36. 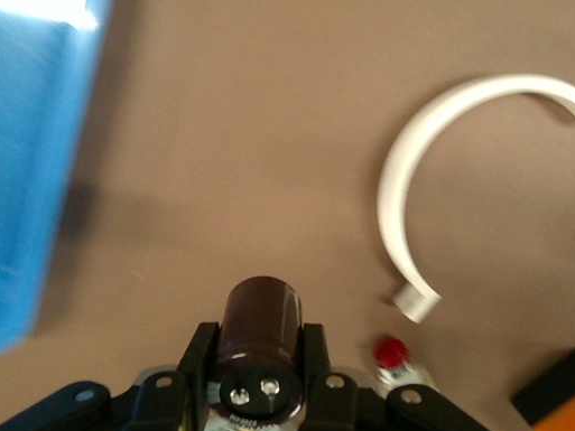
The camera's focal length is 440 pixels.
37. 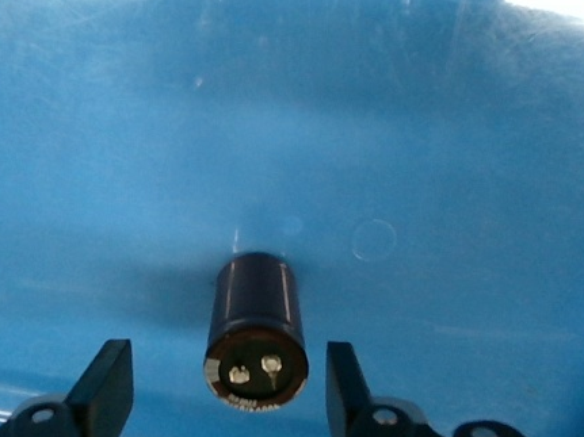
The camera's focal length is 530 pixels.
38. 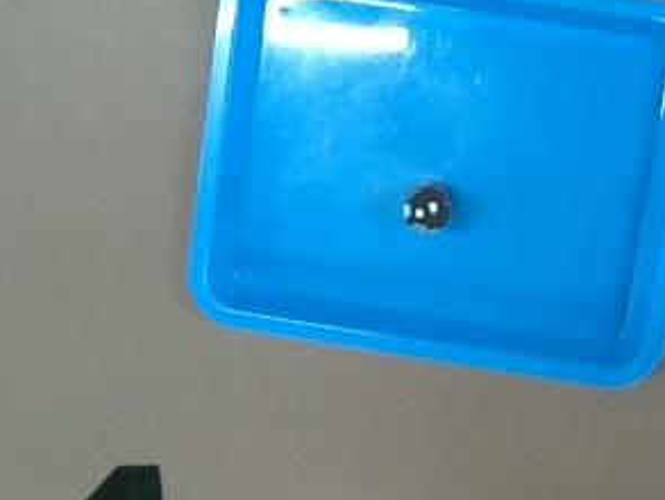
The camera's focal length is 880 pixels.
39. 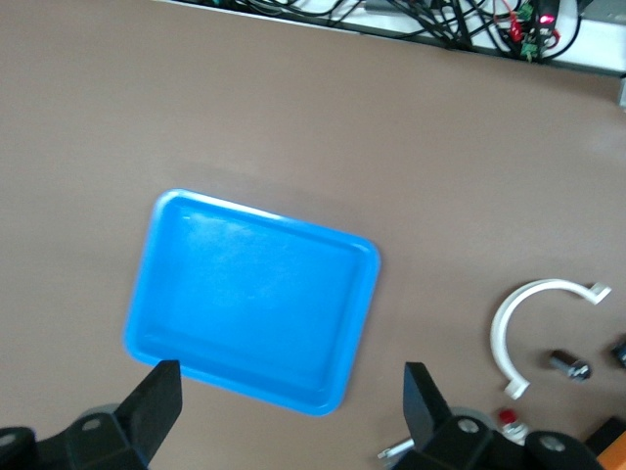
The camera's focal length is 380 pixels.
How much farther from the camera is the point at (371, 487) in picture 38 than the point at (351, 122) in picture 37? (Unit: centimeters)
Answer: 49.5 centimeters
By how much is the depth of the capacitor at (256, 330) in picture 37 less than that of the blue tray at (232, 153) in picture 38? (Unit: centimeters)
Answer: 48.1 centimeters
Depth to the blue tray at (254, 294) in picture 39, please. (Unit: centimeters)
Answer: Roughly 57.1 centimeters
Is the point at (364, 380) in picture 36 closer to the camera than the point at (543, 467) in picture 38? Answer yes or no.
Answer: Yes
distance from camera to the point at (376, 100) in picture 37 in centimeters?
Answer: Roughly 17.0 centimeters
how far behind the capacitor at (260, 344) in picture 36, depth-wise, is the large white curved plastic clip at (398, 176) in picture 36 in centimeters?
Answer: Roughly 13.4 centimeters
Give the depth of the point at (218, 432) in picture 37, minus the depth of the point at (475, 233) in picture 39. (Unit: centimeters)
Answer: -32.8 centimeters
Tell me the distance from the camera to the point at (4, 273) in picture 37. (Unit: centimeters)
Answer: Roughly 18.6 centimeters
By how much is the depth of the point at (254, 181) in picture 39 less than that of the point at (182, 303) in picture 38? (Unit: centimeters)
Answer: 10.1 centimeters
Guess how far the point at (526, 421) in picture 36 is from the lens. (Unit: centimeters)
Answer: Roughly 33.0 centimeters
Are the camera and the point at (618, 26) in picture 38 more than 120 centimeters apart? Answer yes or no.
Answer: No
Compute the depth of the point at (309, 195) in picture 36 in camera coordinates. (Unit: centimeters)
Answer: Roughly 29.0 centimeters
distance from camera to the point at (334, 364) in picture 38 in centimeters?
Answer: Roughly 65.6 centimeters
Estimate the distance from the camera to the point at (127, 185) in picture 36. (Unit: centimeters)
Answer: Roughly 28.1 centimeters
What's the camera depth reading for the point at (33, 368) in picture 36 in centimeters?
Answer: Roughly 31.4 centimeters
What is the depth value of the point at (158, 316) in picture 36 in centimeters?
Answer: Roughly 30.9 centimeters
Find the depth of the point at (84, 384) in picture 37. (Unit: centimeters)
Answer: Roughly 13.0 centimeters
